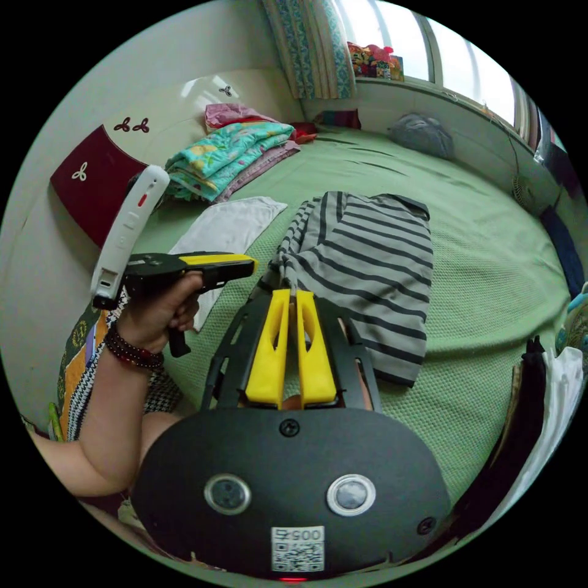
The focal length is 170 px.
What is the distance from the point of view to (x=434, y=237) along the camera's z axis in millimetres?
303

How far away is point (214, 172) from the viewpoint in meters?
0.441

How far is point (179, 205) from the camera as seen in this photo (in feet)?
1.872

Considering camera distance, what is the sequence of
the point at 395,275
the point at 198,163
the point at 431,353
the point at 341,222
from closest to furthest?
the point at 431,353, the point at 395,275, the point at 341,222, the point at 198,163

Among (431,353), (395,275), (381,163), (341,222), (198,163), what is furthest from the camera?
(381,163)

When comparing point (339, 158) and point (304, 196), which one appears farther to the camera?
point (339, 158)

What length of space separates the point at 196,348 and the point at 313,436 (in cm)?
31.6

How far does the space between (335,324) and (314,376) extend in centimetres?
3.2

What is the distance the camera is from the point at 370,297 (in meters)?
0.248

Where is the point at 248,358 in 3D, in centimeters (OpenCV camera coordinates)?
(-2.1, 2.6, 7.2)

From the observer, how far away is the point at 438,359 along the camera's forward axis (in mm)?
201

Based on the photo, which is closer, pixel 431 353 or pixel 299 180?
pixel 431 353

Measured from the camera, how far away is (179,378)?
277 millimetres

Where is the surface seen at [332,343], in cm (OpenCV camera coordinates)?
(1.8, 2.1, 7.9)

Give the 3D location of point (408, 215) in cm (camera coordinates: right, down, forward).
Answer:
(25.2, -18.5, 30.9)

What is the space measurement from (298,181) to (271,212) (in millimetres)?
207

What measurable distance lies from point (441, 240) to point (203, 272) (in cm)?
46.4

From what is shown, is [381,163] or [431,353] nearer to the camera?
[431,353]

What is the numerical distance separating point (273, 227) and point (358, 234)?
0.646 ft

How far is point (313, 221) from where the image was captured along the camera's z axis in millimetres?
316

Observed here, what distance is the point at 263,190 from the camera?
0.508 meters

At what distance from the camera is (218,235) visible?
40.7 cm

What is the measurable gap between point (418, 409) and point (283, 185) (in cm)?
66.0
